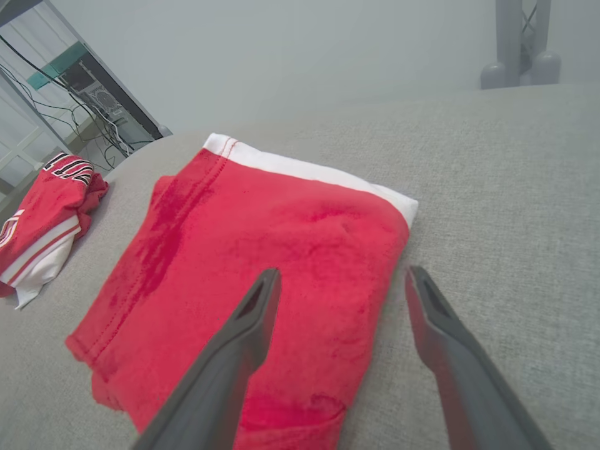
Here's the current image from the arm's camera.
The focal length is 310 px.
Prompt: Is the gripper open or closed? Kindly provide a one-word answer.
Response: Open

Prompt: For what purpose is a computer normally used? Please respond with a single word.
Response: Computing

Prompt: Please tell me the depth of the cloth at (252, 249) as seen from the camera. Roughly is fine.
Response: Roughly 16 centimetres.

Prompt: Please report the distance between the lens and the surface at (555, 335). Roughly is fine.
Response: Roughly 11 centimetres.

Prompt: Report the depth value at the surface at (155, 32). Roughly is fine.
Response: Roughly 75 centimetres.

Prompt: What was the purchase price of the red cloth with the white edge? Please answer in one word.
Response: Unknown

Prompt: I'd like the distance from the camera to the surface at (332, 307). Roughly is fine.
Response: Roughly 13 centimetres.

